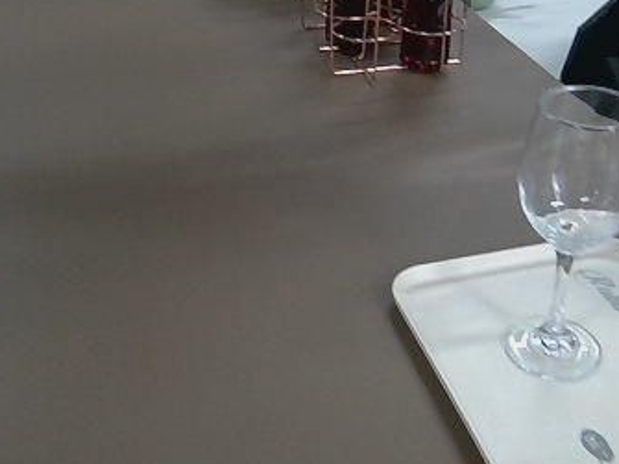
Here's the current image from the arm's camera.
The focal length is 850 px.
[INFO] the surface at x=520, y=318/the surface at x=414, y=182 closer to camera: the surface at x=520, y=318
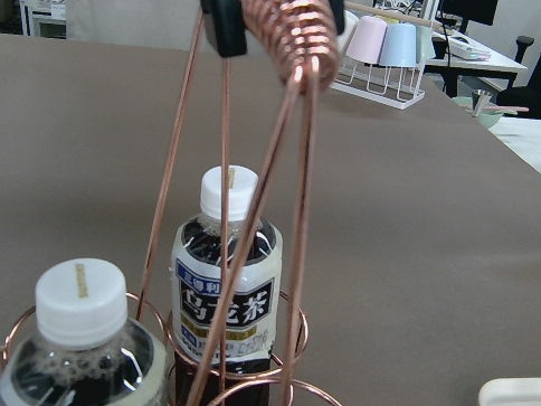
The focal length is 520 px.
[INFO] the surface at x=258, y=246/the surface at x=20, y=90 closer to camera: the surface at x=258, y=246
